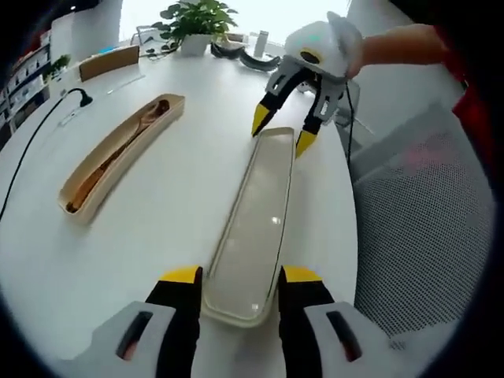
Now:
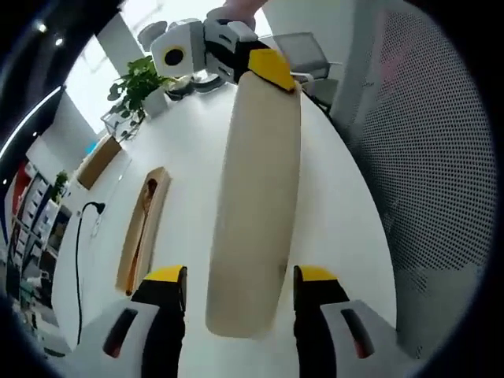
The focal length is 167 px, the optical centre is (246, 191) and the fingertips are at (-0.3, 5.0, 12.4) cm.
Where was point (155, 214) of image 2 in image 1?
[151, 135]
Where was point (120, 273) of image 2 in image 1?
[72, 178]
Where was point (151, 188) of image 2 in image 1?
[160, 108]
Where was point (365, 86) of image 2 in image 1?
[384, 163]
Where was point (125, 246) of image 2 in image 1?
[97, 149]
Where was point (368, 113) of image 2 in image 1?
[380, 178]
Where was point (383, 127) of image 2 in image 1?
[387, 196]
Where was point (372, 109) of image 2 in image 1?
[385, 177]
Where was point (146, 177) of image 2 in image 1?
[160, 96]
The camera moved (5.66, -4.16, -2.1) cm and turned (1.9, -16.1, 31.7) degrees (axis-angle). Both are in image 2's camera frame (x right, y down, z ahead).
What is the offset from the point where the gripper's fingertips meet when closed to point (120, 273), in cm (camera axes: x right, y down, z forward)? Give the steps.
In image 1: (72, 178)
Lens distortion: large, but it mostly cancels out here
Corrected for the turn = (72, 178) rotated by (-1.9, 16.1, -31.7) degrees = (163, 250)
Parallax in x = 163 - 120 = 43 px
Pixels from centre = 163 - 246 = -83 px
Depth = (focal length × move right - pixels from centre × move ahead) / parallax = (167 × 5.66 - (-83) × (-2.1)) / 43 = (945.22 - 174.3) / 43 = 770.92 / 43 = 17.9 cm
Right of the camera ≈ -19.8 cm
Down from the camera ≈ 12.9 cm
From the fingertips = (right, down, depth) - fingertips = (-19.8, 12.9, 17.9) - (-0.3, 5.0, 12.4) = (-19.5, 7.9, 5.5) cm
Is that point where the fingertips would close? no
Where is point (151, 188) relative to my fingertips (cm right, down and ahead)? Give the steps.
In image 1: (160, 108)
Lens distortion: too large to triangulate
Depth ≈ 26.2 cm
Right of the camera ≈ -17.0 cm
Down from the camera ≈ -0.4 cm
From the fingertips = (right, down, depth) - fingertips = (-17.0, -0.4, 26.2) - (-0.3, 5.0, 12.4) = (-16.7, -5.4, 13.8) cm
Is that point where the fingertips would close? no
